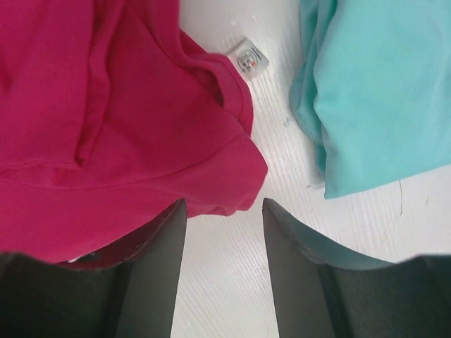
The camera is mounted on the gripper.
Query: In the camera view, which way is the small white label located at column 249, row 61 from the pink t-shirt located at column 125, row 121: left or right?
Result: right
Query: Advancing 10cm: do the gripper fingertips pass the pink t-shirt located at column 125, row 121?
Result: yes
